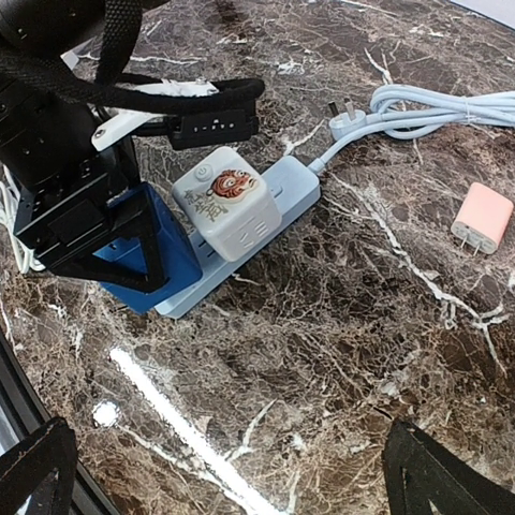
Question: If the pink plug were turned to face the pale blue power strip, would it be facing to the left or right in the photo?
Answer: left

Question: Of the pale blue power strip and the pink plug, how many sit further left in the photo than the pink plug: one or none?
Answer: one

